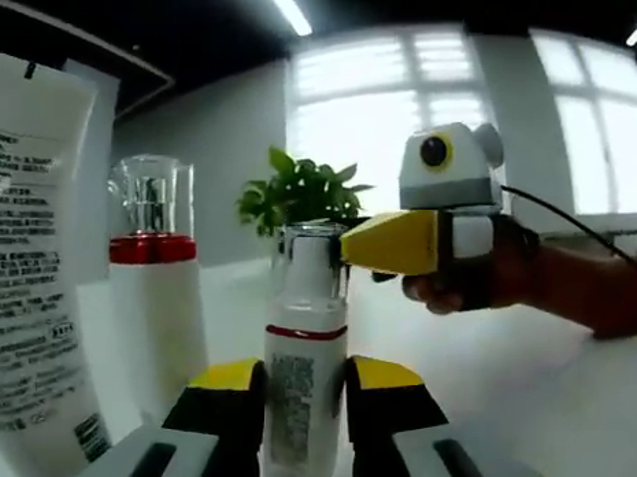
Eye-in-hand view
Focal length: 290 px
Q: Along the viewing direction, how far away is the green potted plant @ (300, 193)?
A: approximately 73.8cm
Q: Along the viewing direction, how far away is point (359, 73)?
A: approximately 221.5cm
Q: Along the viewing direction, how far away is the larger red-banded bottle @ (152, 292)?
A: approximately 10.6cm
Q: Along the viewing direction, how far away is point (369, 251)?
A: approximately 10.5cm
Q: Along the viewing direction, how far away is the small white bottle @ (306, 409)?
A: approximately 9.1cm
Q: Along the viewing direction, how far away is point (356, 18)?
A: approximately 217.3cm
